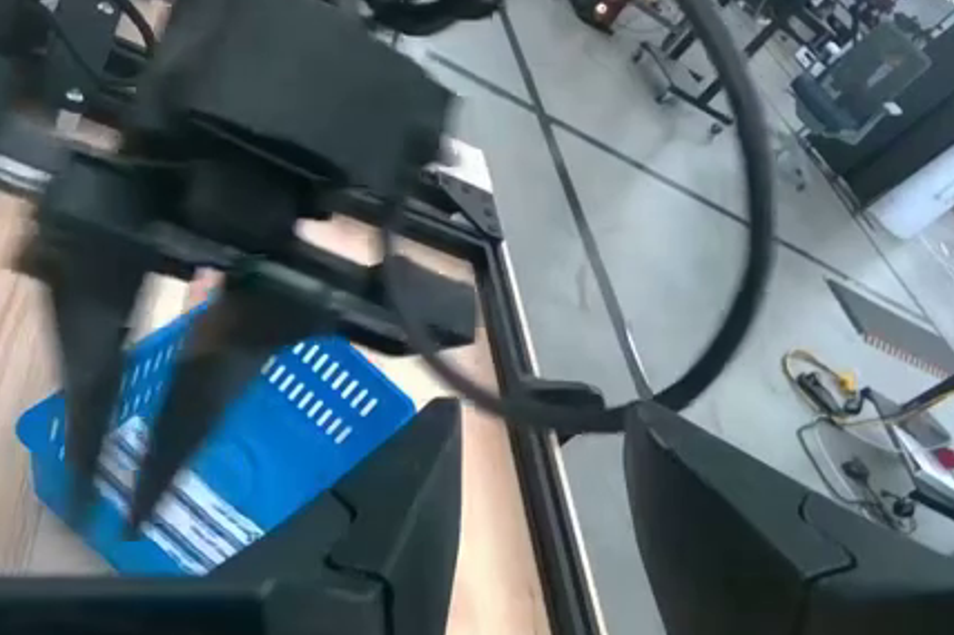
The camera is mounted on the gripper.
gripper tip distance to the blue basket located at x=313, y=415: 0.313 meters
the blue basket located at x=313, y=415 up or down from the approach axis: down
